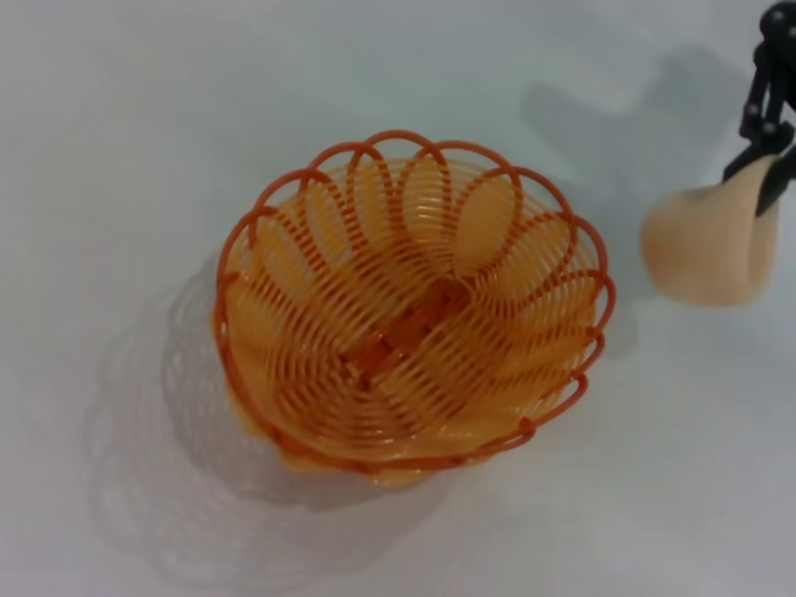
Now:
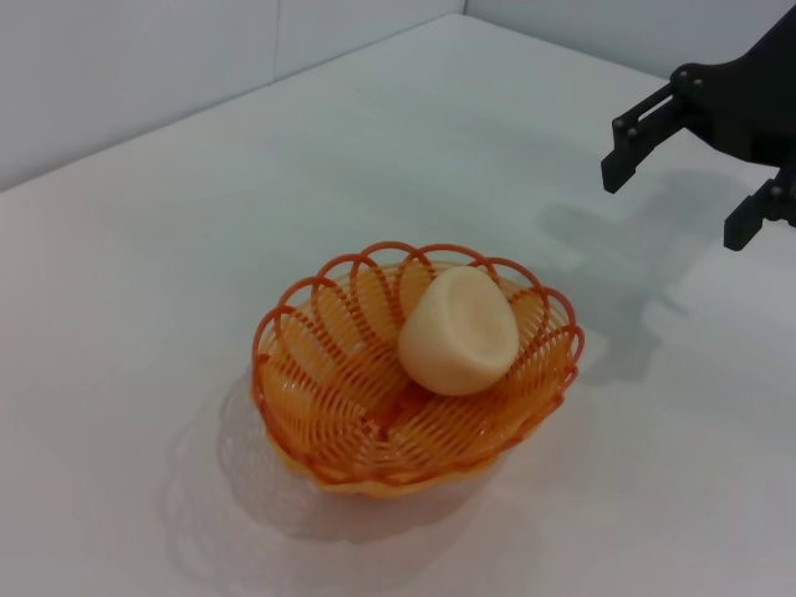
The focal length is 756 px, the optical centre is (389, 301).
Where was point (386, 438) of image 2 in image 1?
[367, 387]
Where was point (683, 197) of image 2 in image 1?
[726, 96]
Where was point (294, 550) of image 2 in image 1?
[243, 514]
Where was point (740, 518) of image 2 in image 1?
[733, 510]
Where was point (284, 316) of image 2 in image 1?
[262, 219]
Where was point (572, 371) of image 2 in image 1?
[597, 338]
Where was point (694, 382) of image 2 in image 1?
[707, 338]
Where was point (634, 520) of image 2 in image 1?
[625, 505]
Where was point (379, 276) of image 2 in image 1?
[383, 172]
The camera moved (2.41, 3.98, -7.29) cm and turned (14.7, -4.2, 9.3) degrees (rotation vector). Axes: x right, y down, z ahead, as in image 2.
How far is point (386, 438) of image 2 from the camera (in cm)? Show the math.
Match in image 1: (367, 387)
Lens distortion: small
With the camera's turn undone = (367, 387) rotated by (-14.7, 4.2, -9.3) degrees = (455, 592)
Parallax in y = 592 − 438 = 154 px
Pixels from centre = 592 − 301 = 291 px
Depth = (focal length × move down − pixels from centre × move ahead) / parallax = (756 × 3.98 − 291 × (-7.29)) / 154 = (3008.88 − (-2121.39)) / 154 = 5130.27 / 154 = 33.3 cm
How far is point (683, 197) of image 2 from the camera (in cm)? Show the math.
Match in image 1: (726, 96)
Lens distortion: small
With the camera's turn undone = (726, 96) rotated by (-14.7, 4.2, -9.3) degrees = (756, 236)
Parallax in x = 756 − 683 = 73 px
Pixels from centre = 756 − 389 = 367 px
Depth = (focal length × move right − pixels from centre × move ahead) / parallax = (756 × 2.41 − 367 × (-7.29)) / 73 = (1821.96 − (-2675.43)) / 73 = 4497.39 / 73 = 61.6 cm
